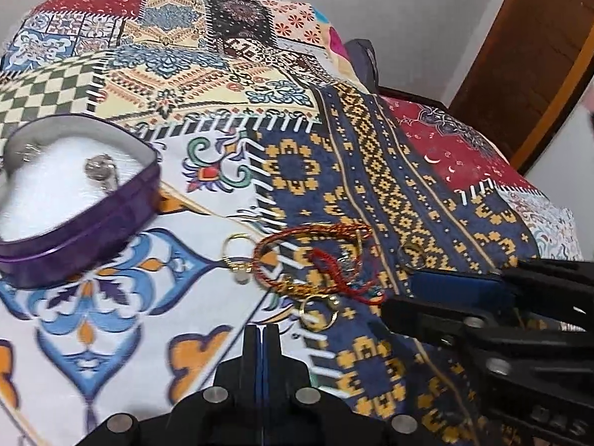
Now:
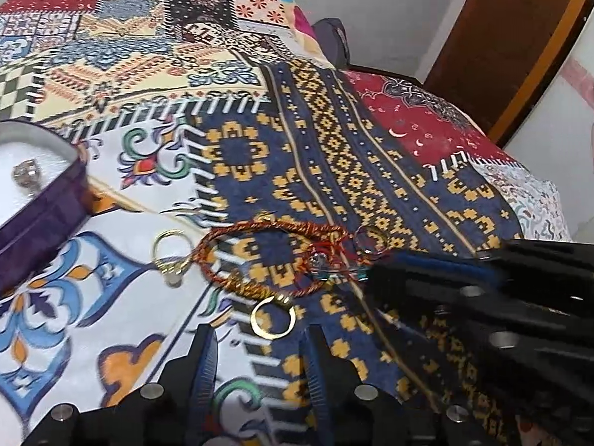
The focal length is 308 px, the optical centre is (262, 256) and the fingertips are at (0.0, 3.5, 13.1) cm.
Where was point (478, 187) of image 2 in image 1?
[502, 212]
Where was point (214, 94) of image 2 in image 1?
[272, 112]
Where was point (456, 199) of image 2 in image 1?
[482, 222]
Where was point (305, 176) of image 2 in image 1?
[351, 195]
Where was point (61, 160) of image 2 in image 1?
[131, 159]
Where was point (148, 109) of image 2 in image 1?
[212, 120]
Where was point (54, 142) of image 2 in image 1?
[127, 141]
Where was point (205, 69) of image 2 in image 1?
[261, 87]
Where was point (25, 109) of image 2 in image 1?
[86, 107]
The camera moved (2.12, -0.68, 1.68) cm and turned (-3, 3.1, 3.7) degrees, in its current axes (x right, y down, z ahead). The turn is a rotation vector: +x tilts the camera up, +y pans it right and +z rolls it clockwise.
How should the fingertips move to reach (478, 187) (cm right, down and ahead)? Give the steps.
Match in image 1: (502, 212)
Lens distortion: too large to triangulate
Estimated depth ≈ 16.5 cm
Right of the camera ≈ 14.4 cm
Down from the camera ≈ -4.6 cm
Offset = (right, down, depth) − fingertips = (14.4, -4.6, 16.5) − (0.0, 3.5, 13.1) = (14.4, -8.1, 3.4) cm
Between the fingers? no
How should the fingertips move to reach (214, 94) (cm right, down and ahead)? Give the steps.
Match in image 1: (272, 112)
Lens distortion: too large to triangulate
Estimated depth ≈ 18.2 cm
Right of the camera ≈ -3.2 cm
Down from the camera ≈ -10.8 cm
Offset = (right, down, depth) − fingertips = (-3.2, -10.8, 18.2) − (0.0, 3.5, 13.1) = (-3.2, -14.3, 5.1) cm
Between the fingers? no
